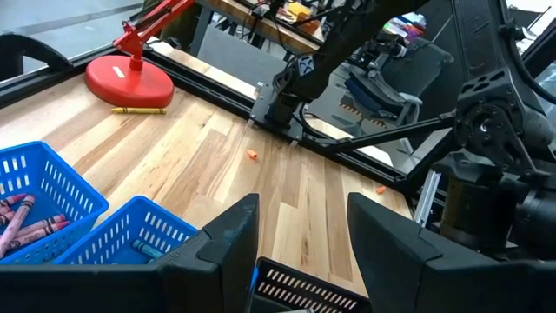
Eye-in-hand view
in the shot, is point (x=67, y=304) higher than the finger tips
No.
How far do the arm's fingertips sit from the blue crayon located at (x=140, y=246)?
10.7 in.
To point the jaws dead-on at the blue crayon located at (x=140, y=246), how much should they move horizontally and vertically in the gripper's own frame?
Left by 6.5 in / down by 5.6 in.
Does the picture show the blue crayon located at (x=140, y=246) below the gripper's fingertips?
Yes.
